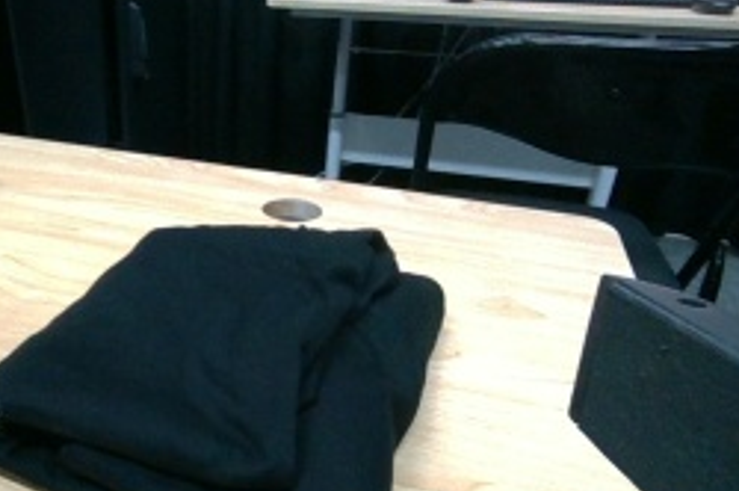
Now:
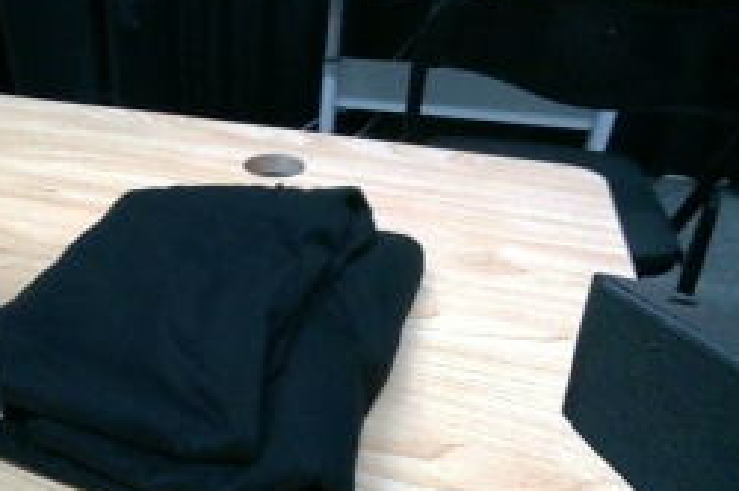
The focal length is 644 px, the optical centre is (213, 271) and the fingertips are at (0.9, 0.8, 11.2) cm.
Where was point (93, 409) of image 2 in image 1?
[127, 436]
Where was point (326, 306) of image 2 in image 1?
[353, 343]
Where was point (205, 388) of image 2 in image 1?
[237, 418]
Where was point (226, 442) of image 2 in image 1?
[260, 471]
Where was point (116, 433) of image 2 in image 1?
[149, 460]
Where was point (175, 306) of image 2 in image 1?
[204, 337]
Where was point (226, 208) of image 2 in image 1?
[250, 247]
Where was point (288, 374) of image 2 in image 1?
[319, 406]
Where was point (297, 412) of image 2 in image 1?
[331, 443]
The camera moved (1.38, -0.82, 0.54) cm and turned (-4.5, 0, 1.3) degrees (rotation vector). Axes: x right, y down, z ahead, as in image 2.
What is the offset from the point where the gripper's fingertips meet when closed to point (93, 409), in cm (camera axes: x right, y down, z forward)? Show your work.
Same point in image 1: (127, 436)
Lens distortion: small
With the camera's turn undone = (127, 436) rotated by (4.5, 0, -1.3) degrees = (132, 385)
Parallax in x = 132 - 93 = 39 px
Pixels from centre = 132 - 213 = -81 px
Depth = (focal length * move right - pixels from centre * move ahead) / parallax = (644 * 1.38 - (-81) * 0.54) / 39 = (888.72 - (-43.74)) / 39 = 932.46 / 39 = 23.9 cm
Right of the camera = (x - centre x) * depth / focal length = (93 - 213) * 23.9 / 644 = -4.5 cm
Down from the camera = (y - centre y) * depth / focal length = (409 - 271) * 23.9 / 644 = 5.1 cm
Offset = (right, down, depth) - fingertips = (-4.5, 5.1, 23.9) - (0.9, 0.8, 11.2) = (-5.4, 4.3, 12.7) cm
Between the fingers? no
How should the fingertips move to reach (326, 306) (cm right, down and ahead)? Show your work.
Same point in image 1: (353, 343)
Lens distortion: small
With the camera's turn undone = (353, 343) rotated by (4.5, 0, -1.3) degrees = (353, 289)
Parallax in x = 353 - 326 = 27 px
Pixels from centre = 353 - 213 = 140 px
Depth = (focal length * move right - pixels from centre * move ahead) / parallax = (644 * 1.38 - 140 * 0.54) / 27 = (888.72 - 75.6) / 27 = 813.12 / 27 = 30.1 cm
Right of the camera = (x - centre x) * depth / focal length = (326 - 213) * 30.1 / 644 = 5.3 cm
Down from the camera = (y - centre y) * depth / focal length = (306 - 271) * 30.1 / 644 = 1.6 cm
Offset = (right, down, depth) - fingertips = (5.3, 1.6, 30.1) - (0.9, 0.8, 11.2) = (4.4, 0.8, 18.9) cm
Between the fingers? no
